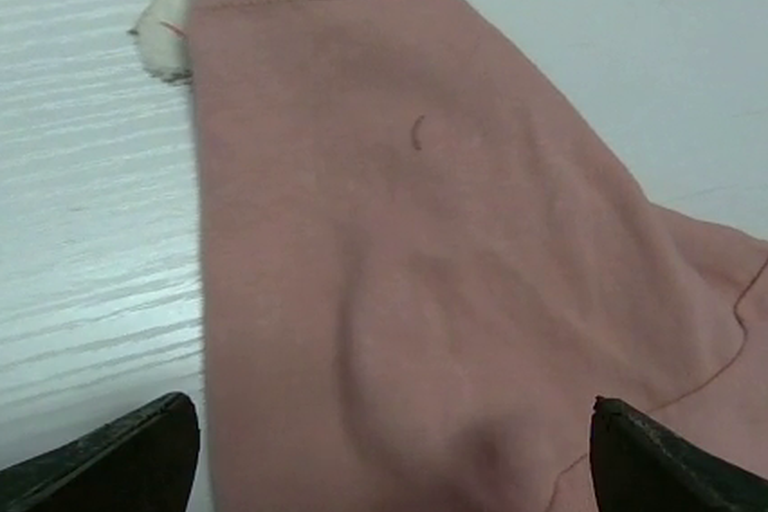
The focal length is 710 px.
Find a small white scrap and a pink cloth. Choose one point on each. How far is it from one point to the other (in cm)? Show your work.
Small white scrap: at (159, 33), depth ≈ 17.6 cm
Pink cloth: at (438, 267), depth ≈ 19.0 cm
Difference across the image ≈ 9.1 cm
Depth difference = 19.0 - 17.6 = 1.4 cm
Straight-line distance = √(difference across the image² + depth difference²) = √(9.1² + 1.4²) = 9.2 cm
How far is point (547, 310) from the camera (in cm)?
19.6
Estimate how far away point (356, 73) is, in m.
0.19
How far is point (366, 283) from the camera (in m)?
0.19
